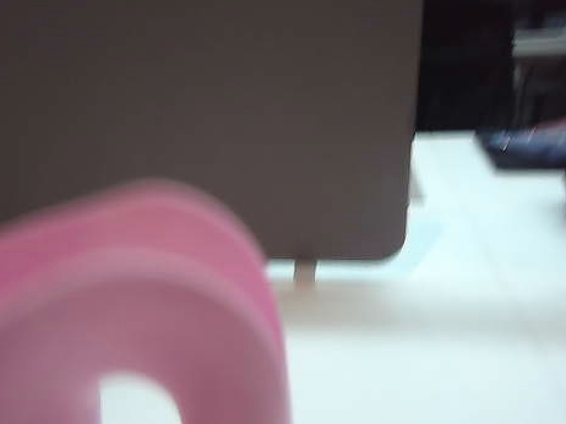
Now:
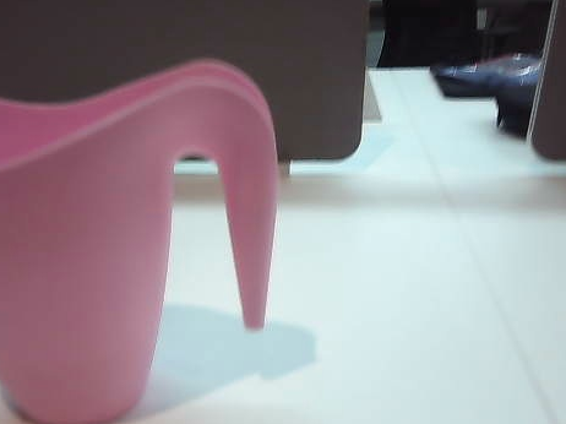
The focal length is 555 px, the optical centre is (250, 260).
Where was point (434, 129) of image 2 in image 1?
[491, 214]
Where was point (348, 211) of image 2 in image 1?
[394, 338]
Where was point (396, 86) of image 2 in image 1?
[437, 158]
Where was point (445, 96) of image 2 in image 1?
[498, 168]
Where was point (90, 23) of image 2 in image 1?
[73, 104]
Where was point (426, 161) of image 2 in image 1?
[489, 260]
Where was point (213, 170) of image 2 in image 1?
hidden
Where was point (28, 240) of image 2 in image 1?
out of view
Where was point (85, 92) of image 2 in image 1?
[68, 182]
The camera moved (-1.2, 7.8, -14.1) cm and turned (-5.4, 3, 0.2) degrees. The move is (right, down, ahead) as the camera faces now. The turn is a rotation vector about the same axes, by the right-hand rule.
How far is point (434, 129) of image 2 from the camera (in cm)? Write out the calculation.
In image 1: (491, 214)
Lens distortion: small
With the camera's turn undone = (491, 214) rotated by (5.4, -3, -0.2) degrees = (460, 162)
Disparity in y = 162 − 129 = 33 px
Pixels from centre = 162 − 260 = -98 px
Depth = (focal length × move down − pixels from centre × move ahead) / disparity = (555 × 7.8 − (-98) × (-14.1)) / 33 = (4329 − 1381.8) / 33 = 2947.2 / 33 = 89.3 cm
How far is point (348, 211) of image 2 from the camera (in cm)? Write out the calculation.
In image 1: (394, 338)
Lens distortion: small
With the camera's turn undone = (394, 338) rotated by (5.4, -3, -0.2) degrees = (362, 284)
Disparity in y = 284 − 211 = 73 px
Pixels from centre = 284 − 260 = 24 px
Depth = (focal length × move down − pixels from centre × move ahead) / disparity = (555 × 7.8 − 24 × (-14.1)) / 73 = (4329 − (-338.4)) / 73 = 4667.4 / 73 = 63.9 cm
